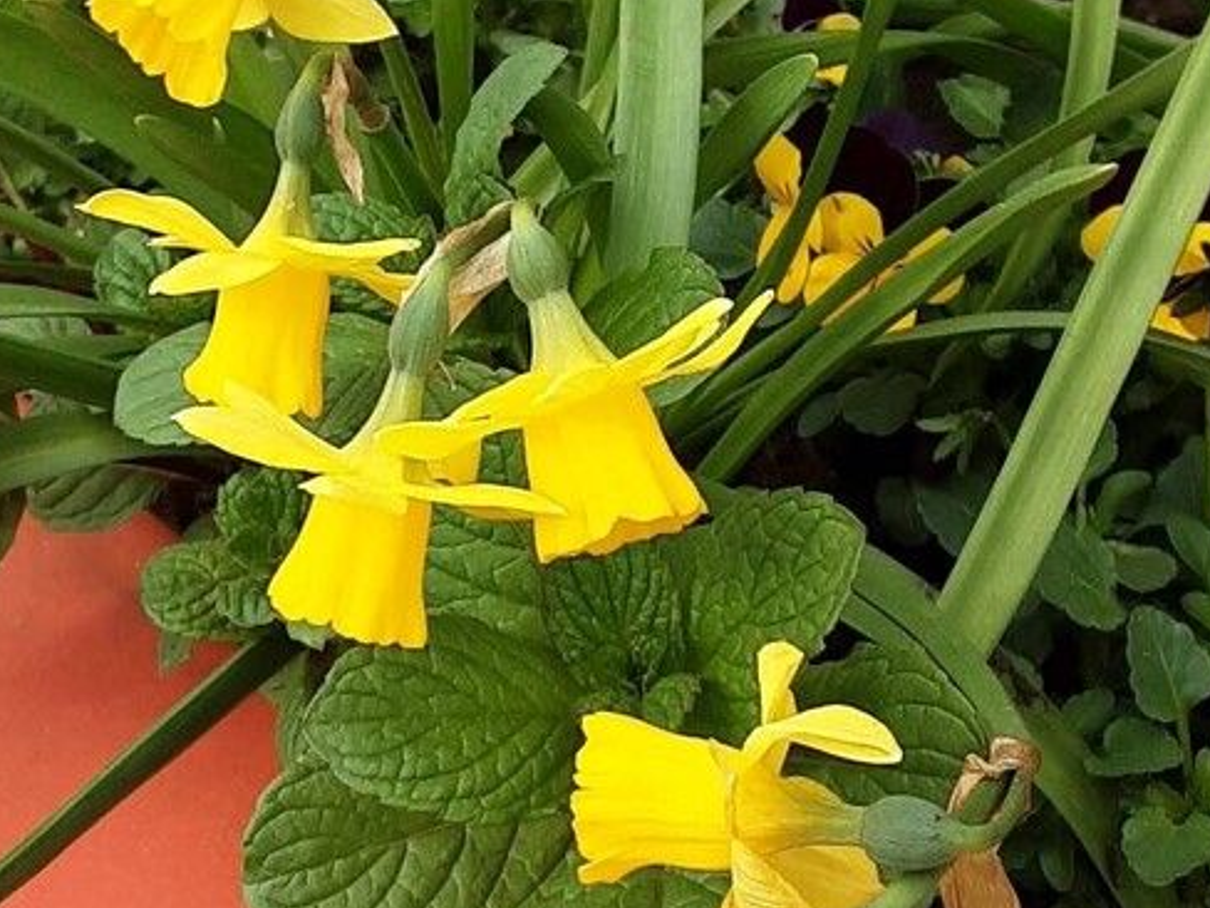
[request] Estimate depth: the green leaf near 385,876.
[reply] Maybe 43.6 centimeters.
